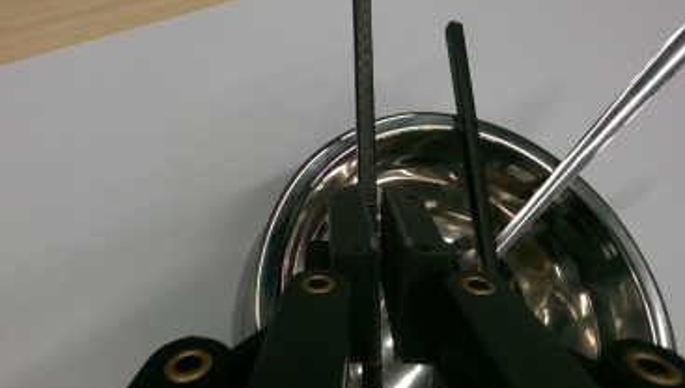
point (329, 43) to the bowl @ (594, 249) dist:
170 mm.
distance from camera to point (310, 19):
241 mm.
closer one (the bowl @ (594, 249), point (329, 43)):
The bowl @ (594, 249).
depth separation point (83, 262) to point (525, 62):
103 mm.
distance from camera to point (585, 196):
155 mm.
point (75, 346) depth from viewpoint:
144 mm.
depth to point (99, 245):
161 mm.
